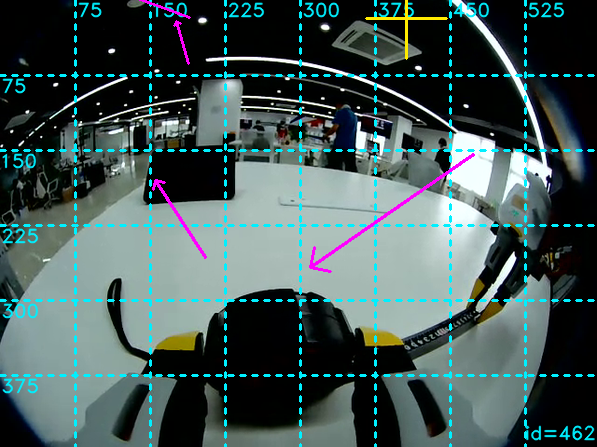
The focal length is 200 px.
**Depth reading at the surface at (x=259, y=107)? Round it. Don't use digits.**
five hundred thirteen centimetres

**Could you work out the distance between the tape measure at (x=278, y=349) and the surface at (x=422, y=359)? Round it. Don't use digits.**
sixteen centimetres

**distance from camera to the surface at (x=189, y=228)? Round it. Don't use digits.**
thirty centimetres

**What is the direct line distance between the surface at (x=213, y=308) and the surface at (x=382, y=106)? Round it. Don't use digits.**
six hundred eighty-seven centimetres

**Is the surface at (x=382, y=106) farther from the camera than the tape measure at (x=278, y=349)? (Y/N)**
Y

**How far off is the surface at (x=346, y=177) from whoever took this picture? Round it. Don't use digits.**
eighty-five centimetres

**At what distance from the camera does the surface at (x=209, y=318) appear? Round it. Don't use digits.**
sixteen centimetres

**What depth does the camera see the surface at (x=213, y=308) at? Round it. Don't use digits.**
eighteen centimetres

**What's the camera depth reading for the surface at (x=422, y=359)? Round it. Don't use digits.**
thirteen centimetres

